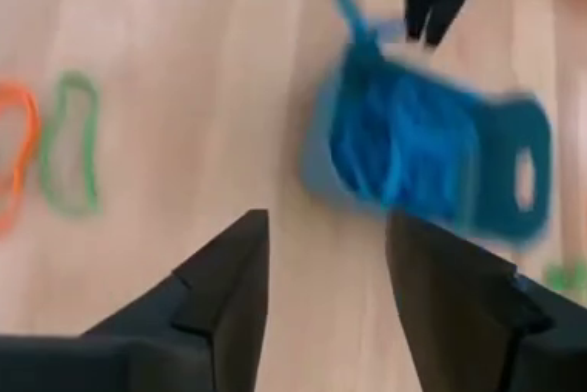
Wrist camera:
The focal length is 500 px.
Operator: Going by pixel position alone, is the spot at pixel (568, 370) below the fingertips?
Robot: yes
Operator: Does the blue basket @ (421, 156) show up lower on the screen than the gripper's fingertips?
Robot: no
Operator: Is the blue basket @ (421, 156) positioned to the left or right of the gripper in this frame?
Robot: right
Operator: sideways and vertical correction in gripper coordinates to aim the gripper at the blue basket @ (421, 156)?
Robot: 7.2 centimeters to the right, 5.2 centimeters down
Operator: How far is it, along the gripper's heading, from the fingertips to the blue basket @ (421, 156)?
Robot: 19.2 centimeters
